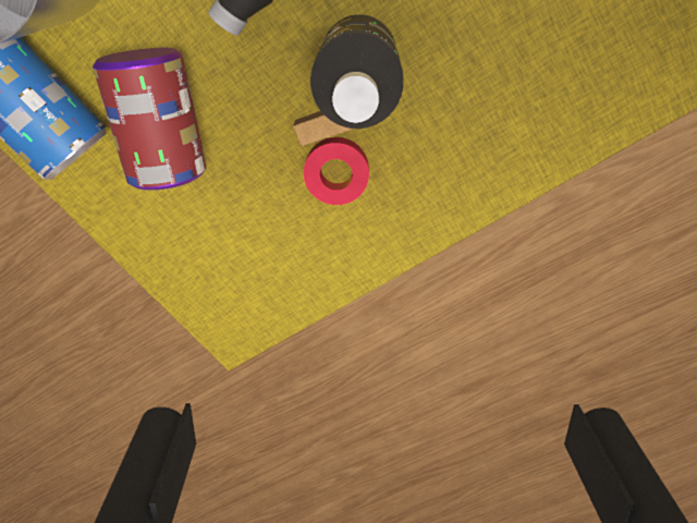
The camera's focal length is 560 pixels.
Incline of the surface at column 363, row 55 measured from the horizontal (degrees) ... 57°
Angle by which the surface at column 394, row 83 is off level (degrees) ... 57°
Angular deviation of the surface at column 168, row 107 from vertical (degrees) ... 45°
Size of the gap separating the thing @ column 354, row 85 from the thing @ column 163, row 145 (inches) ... 4.6 inches
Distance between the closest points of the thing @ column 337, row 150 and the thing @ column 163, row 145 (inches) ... 3.6 inches
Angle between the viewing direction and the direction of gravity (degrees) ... 30°
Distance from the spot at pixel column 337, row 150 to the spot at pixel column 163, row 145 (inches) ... 6.1 inches
